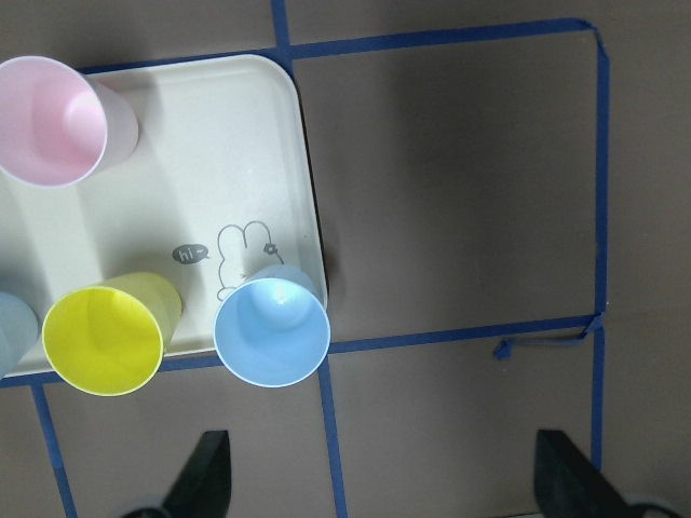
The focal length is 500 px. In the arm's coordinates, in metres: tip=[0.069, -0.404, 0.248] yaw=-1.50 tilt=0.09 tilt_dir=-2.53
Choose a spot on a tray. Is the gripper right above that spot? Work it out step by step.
Tray: pixel (209, 204)
Going straight down, the gripper lands at: (351, 274)
Gap right in the image ≈ -0.109 m
Gap up in the image ≈ 0.060 m
Image right, in the arm's axes = (cos(yaw), sin(yaw)) = (cos(-1.50), sin(-1.50)) = (0.071, -0.997)
Image up, in the arm's axes = (-sin(yaw), cos(yaw)) = (0.997, 0.071)
Move = gap right · image right + gap up · image up = -0.109 · (0.071, -0.997) + 0.060 · (0.997, 0.071) = (0.052, 0.113) m
Goal = tip + move = (0.069, -0.404) + (0.052, 0.113) = (0.121, -0.291) m
Length of the move = √(0.052² + 0.113²) = 0.124 m
Lined up (within 0.02 m)? 0.124 ≥ 0.02, so no
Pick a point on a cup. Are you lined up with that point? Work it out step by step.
Cup: pixel (109, 329)
Going straight down, the gripper lands at: (351, 274)
Gap right in the image ≈ -0.185 m
Gap up in the image ≈ -0.031 m
Image right, in the arm's axes = (cos(yaw), sin(yaw)) = (cos(-1.50), sin(-1.50)) = (0.071, -0.997)
Image up, in the arm's axes = (-sin(yaw), cos(yaw)) = (0.997, 0.071)
Move = gap right · image right + gap up · image up = -0.185 · (0.071, -0.997) + (-0.031) · (0.997, 0.071) = (-0.044, 0.182) m
Goal = tip + move = (0.069, -0.404) + (-0.044, 0.182) = (0.025, -0.222) m
Length of the move = √((-0.044)² + 0.182²) = 0.187 m
Lined up (within 0.02 m)? 0.187 ≥ 0.02, so no
